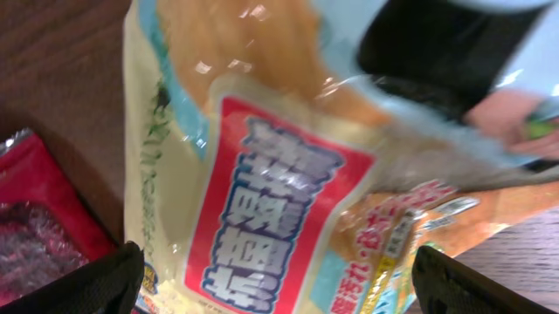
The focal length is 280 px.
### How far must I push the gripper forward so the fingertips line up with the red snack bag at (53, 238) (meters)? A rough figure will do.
0.04 m

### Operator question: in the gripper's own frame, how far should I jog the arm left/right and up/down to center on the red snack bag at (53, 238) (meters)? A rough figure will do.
0.12 m to the left and 0.03 m down

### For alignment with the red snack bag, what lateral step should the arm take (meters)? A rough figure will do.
0.12 m to the left

